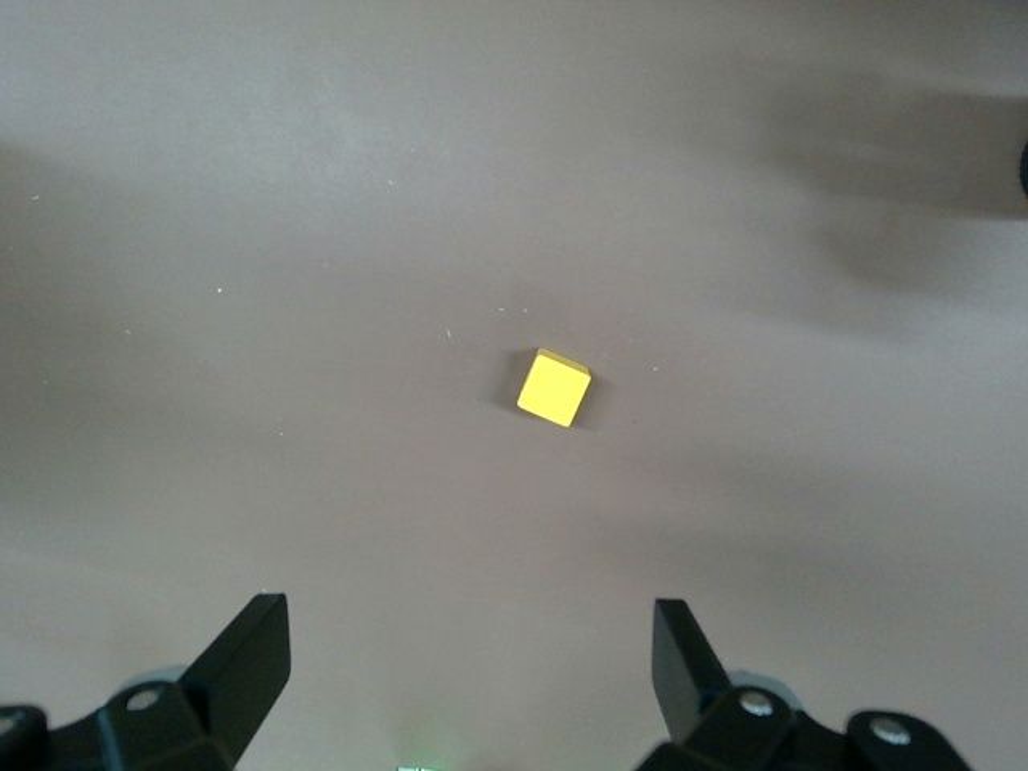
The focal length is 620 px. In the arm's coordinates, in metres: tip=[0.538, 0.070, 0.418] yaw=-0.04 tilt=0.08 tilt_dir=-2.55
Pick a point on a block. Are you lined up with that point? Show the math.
Block: at (551, 389)
Spot straight below the gripper: (530, 383)
Gap right in the picture ≈ 0.018 m
Gap up in the picture ≈ -0.005 m
Picture right, in the arm's axes = (cos(yaw), sin(yaw)) = (cos(-0.04), sin(-0.04)) = (0.999, -0.040)
Picture up, in the arm's axes = (-sin(yaw), cos(yaw)) = (0.040, 0.999)
Move = gap right × picture right + gap up × picture up = 0.018 × (0.999, -0.040) + (-0.005) × (0.040, 0.999) = (0.018, -0.006) m
Target = tip + move = (0.538, 0.070) + (0.018, -0.006) = (0.556, 0.064) m
Distance to move = √(0.018² + (-0.006)²) = 0.019 m
Lined up (within 0.02 m)? 0.019 < 0.02, so yes
